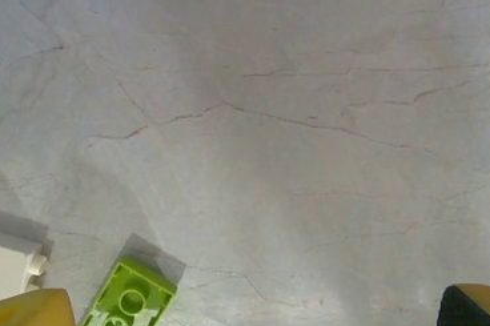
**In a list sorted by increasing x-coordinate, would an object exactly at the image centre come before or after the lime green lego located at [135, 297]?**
after

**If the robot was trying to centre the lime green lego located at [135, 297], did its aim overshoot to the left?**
no

